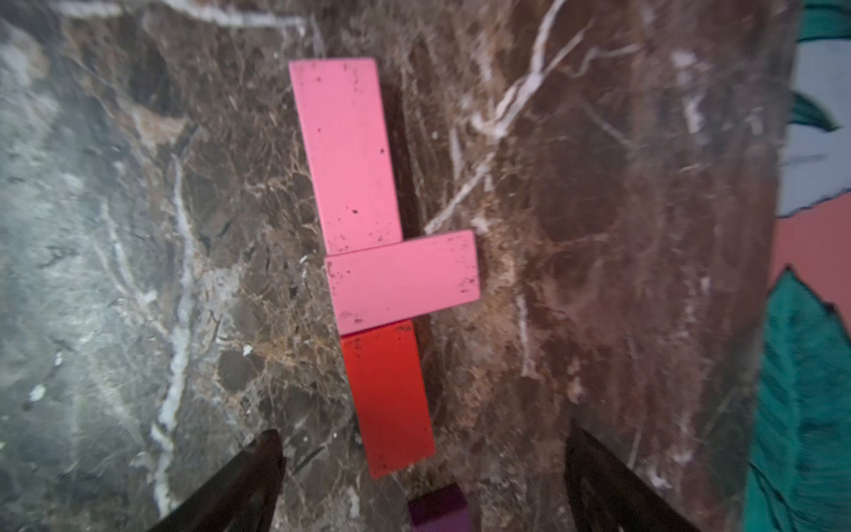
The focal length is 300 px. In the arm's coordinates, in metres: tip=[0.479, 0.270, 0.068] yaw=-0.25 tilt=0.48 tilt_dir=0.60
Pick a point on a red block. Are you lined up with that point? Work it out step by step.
Red block: pixel (388, 395)
Going straight down, the gripper lands at: (397, 392)
Error right in the image ~ -0.004 m
Error up in the image ~ -0.001 m
Image right, in the arm's axes = (cos(yaw), sin(yaw)) = (cos(-0.25), sin(-0.25)) = (0.969, -0.247)
Image up, in the arm's axes = (-sin(yaw), cos(yaw)) = (0.247, 0.969)
Move = error right * image right + error up * image up = -0.004 * (0.969, -0.247) + (-0.001) * (0.247, 0.969) = (-0.004, 0.000) m
Target = tip + move = (0.479, 0.270) + (-0.004, 0.000) = (0.475, 0.270) m
Distance to move = sqrt((-0.004)**2 + 0.000**2) = 0.004 m
Lined up (within 0.02 m)? 0.004 < 0.02, so yes
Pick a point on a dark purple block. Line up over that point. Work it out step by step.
Dark purple block: pixel (440, 511)
Going straight down, the gripper lands at: (397, 392)
Error right in the image ~ 0.022 m
Error up in the image ~ -0.062 m
Image right, in the arm's axes = (cos(yaw), sin(yaw)) = (cos(-0.25), sin(-0.25)) = (0.969, -0.247)
Image up, in the arm's axes = (-sin(yaw), cos(yaw)) = (0.247, 0.969)
Move = error right * image right + error up * image up = 0.022 * (0.969, -0.247) + (-0.062) * (0.247, 0.969) = (0.006, -0.066) m
Target = tip + move = (0.479, 0.270) + (0.006, -0.066) = (0.485, 0.204) m
Distance to move = sqrt(0.006**2 + (-0.066)**2) = 0.066 m
Lined up already (within 0.02 m)? 0.066 >= 0.02, so no
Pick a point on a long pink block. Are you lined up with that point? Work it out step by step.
Long pink block: pixel (346, 157)
Going straight down, the gripper lands at: (397, 392)
Error right in the image ~ -0.019 m
Error up in the image ~ 0.087 m
Image right, in the arm's axes = (cos(yaw), sin(yaw)) = (cos(-0.25), sin(-0.25)) = (0.969, -0.247)
Image up, in the arm's axes = (-sin(yaw), cos(yaw)) = (0.247, 0.969)
Move = error right * image right + error up * image up = -0.019 * (0.969, -0.247) + 0.087 * (0.247, 0.969) = (0.003, 0.089) m
Target = tip + move = (0.479, 0.270) + (0.003, 0.089) = (0.482, 0.359) m
Distance to move = sqrt(0.003**2 + 0.089**2) = 0.089 m
Lined up (within 0.02 m)? 0.089 >= 0.02, so no
